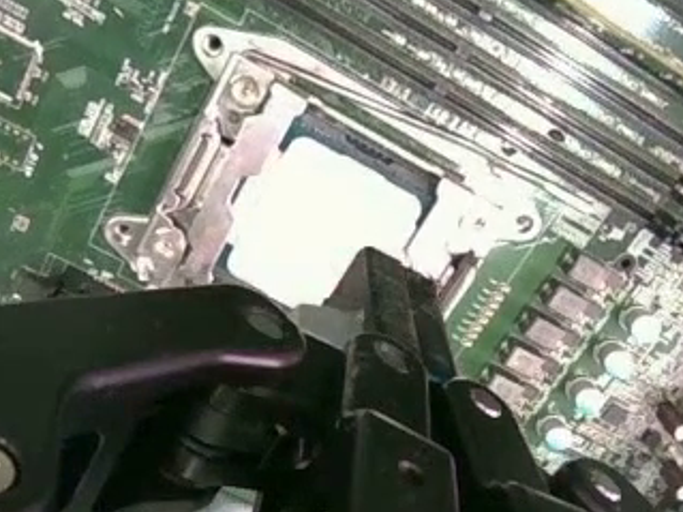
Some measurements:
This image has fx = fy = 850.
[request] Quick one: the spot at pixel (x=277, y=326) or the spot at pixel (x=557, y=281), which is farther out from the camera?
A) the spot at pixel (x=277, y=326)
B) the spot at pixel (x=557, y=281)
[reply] B
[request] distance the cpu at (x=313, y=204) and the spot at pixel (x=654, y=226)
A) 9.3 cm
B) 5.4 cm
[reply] A
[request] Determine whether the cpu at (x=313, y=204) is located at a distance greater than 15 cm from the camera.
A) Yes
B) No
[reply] A
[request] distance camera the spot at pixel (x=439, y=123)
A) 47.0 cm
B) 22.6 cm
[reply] B
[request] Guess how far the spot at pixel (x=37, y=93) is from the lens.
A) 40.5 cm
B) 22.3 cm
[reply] B
